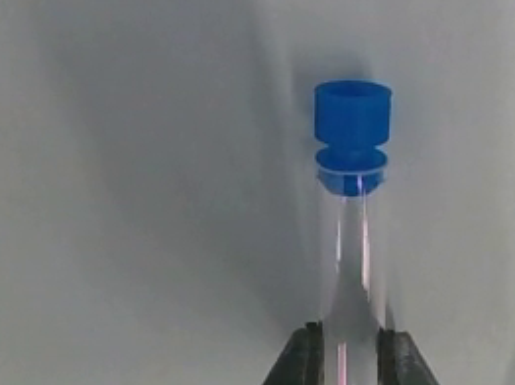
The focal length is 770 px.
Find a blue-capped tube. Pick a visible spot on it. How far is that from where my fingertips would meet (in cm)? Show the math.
Where the fingertips would meet: at (353, 349), depth ≈ 14.9 cm
Blue-capped tube: at (352, 109), depth ≈ 12.4 cm
Forward = object depth − fingertip depth = 12.4 − 14.9 = -2.5 cm
Right of the fingertips ≈ 0.0 cm
Down from the fingertips ≈ -4.2 cm
Distance = √(forward² + right² + down²) = √((-2.5)² + 0.0² + (-4.2)²) = 4.9 cm
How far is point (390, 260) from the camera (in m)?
0.145
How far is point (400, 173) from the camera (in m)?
0.138
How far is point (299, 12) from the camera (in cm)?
12.5
